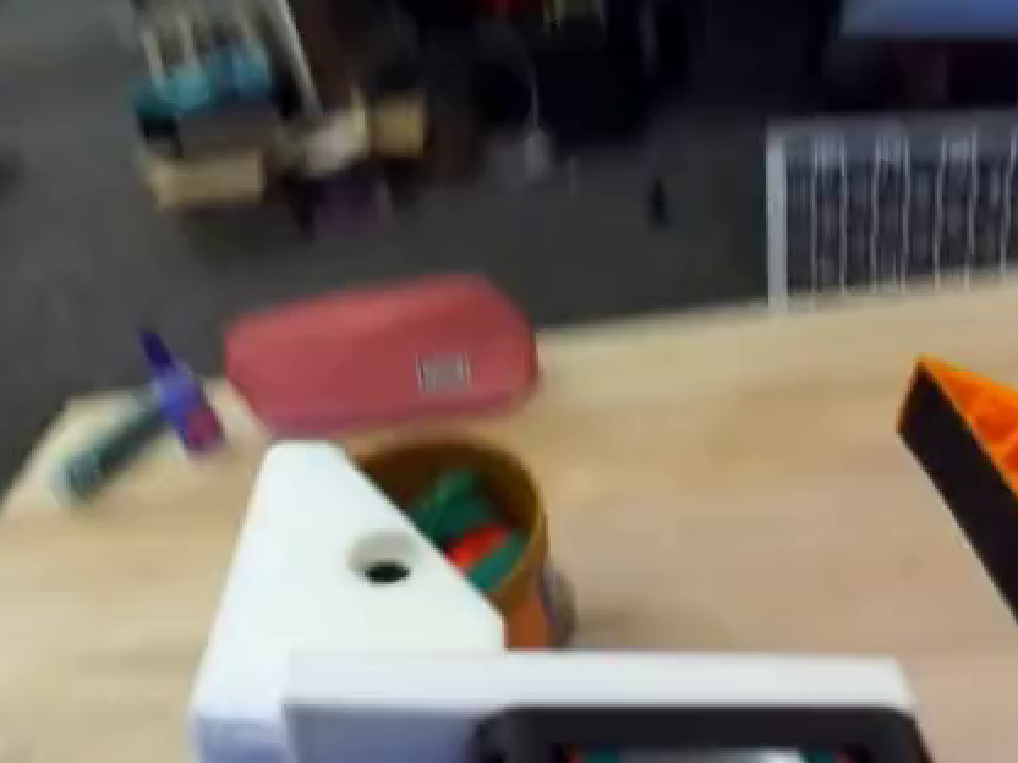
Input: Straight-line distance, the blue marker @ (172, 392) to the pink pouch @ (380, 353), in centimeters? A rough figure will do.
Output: 17 centimeters
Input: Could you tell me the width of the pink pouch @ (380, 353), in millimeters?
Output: 105 millimeters
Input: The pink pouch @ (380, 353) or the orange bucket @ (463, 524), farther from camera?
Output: the pink pouch
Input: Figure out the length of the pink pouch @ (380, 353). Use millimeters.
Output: 233 millimeters
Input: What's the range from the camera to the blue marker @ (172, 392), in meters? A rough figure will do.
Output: 0.68 meters
